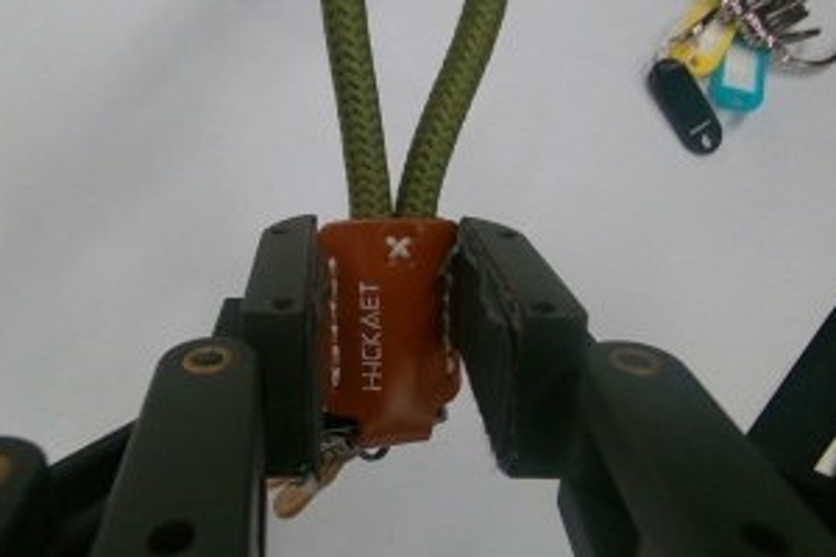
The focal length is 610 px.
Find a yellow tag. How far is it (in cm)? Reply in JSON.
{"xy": [700, 43], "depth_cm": 27.7}
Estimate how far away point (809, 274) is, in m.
0.272
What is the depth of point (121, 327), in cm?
21.3
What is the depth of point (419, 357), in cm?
10.0
